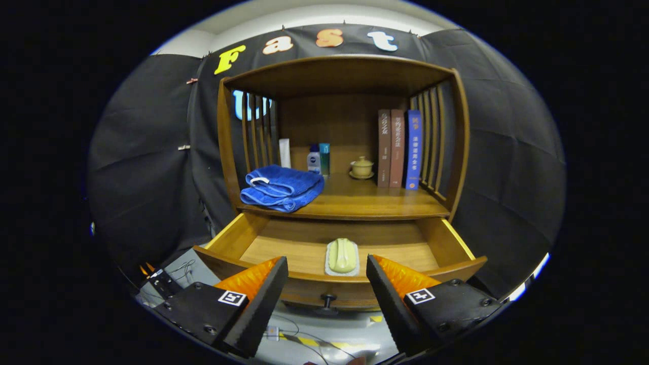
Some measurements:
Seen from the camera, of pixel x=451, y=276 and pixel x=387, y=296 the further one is pixel x=451, y=276.
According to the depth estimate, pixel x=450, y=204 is 30 centimeters from the camera.
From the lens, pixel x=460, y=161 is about 26 centimeters away.
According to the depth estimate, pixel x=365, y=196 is 43 centimeters from the camera.
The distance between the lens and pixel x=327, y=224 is 49 centimeters.
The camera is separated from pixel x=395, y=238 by 41 centimeters.
